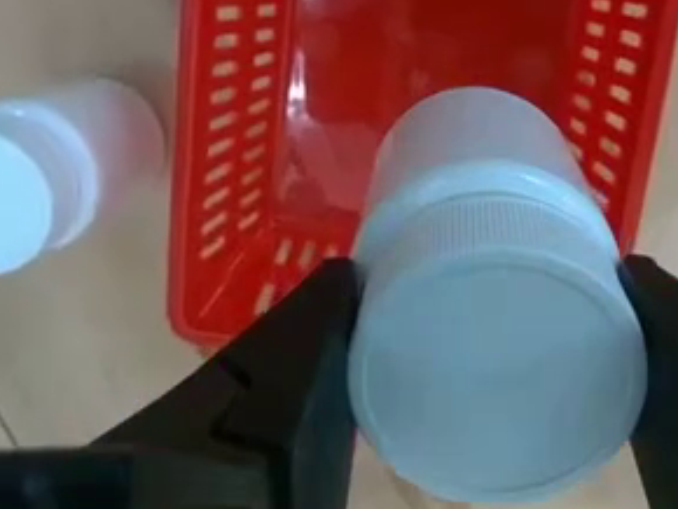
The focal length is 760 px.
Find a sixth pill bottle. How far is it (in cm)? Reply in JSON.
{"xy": [499, 290], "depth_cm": 9.0}
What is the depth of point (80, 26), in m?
0.233
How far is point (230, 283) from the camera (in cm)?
21.1
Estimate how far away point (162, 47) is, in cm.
23.4
